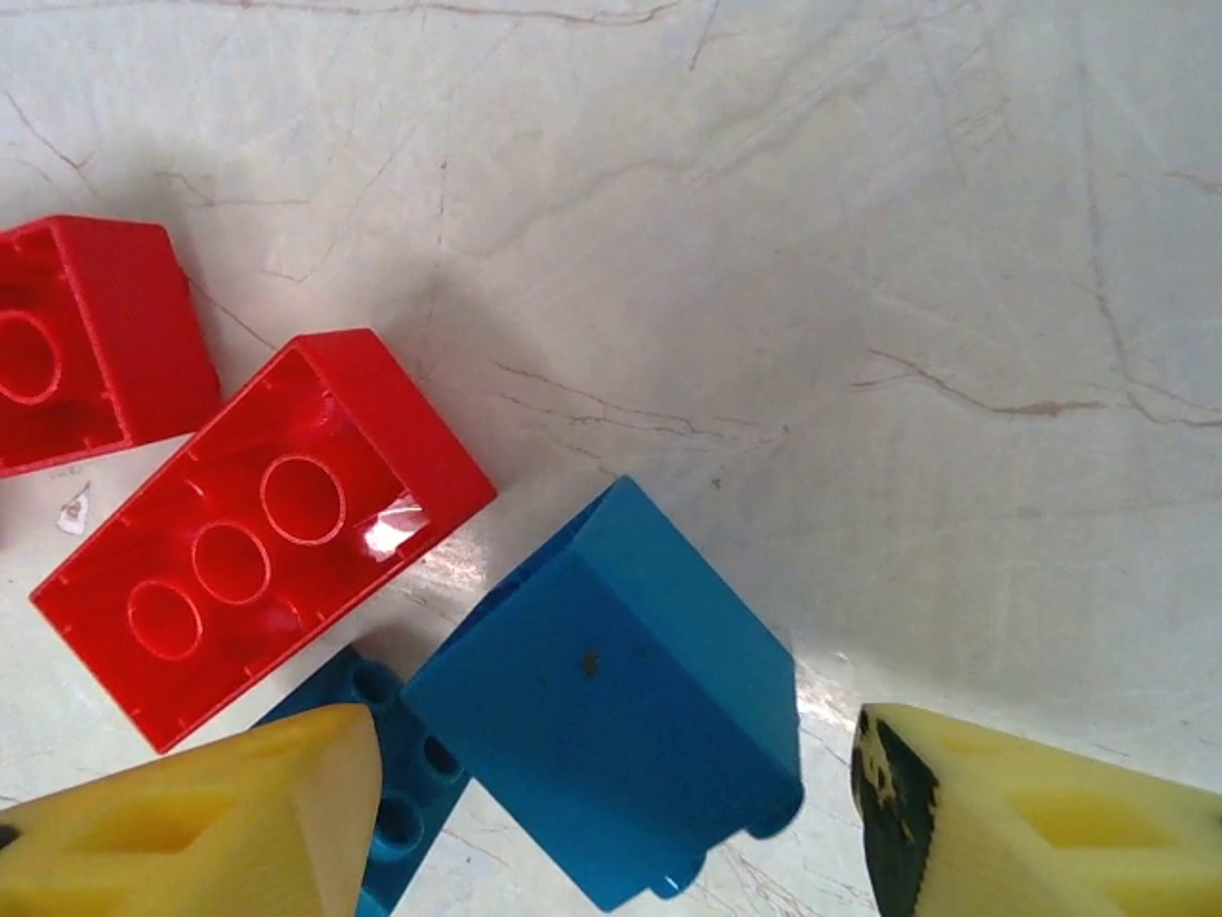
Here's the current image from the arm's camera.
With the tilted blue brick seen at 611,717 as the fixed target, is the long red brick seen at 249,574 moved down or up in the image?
Down

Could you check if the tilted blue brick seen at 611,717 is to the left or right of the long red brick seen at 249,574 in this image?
Right

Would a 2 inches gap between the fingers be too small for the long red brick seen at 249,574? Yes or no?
No

